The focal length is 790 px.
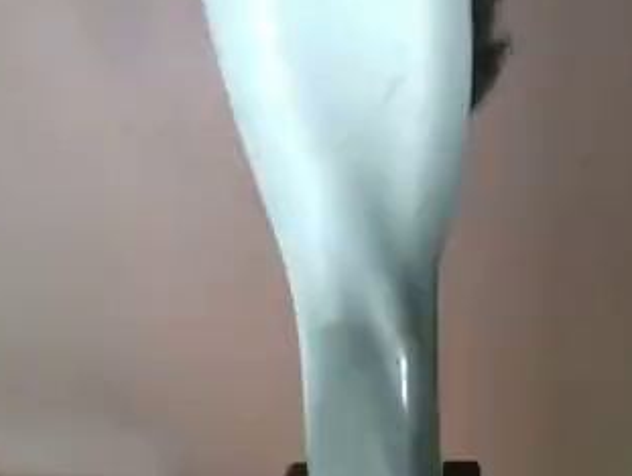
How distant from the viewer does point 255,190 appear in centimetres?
40.5

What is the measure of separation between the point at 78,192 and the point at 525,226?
24.1 cm

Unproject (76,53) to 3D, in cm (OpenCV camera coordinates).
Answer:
(-11.2, -8.7, 39.0)

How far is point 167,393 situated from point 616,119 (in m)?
0.34

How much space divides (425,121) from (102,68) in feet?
0.89

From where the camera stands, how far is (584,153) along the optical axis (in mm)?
330

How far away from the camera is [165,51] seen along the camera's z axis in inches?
14.64

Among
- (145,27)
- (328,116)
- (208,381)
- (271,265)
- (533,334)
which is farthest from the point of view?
(208,381)

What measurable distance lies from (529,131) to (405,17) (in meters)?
0.19

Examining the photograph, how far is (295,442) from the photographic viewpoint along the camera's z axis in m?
0.52

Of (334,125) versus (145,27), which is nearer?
(334,125)

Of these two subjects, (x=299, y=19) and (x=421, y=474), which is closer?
(x=421, y=474)

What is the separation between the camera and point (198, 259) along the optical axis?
0.45 meters

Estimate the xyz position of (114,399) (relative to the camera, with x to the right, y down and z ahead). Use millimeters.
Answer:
(-133, 109, 557)

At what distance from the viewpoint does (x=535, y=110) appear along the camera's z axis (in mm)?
326

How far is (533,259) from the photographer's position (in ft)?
1.22

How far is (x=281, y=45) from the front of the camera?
161 mm

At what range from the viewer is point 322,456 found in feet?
0.46

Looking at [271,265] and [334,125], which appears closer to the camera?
[334,125]

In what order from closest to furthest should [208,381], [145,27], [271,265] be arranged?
[145,27]
[271,265]
[208,381]

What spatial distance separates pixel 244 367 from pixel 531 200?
8.67 inches

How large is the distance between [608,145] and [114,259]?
0.28 m

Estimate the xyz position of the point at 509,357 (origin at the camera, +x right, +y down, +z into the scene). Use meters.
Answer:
(0.104, 0.064, 0.417)
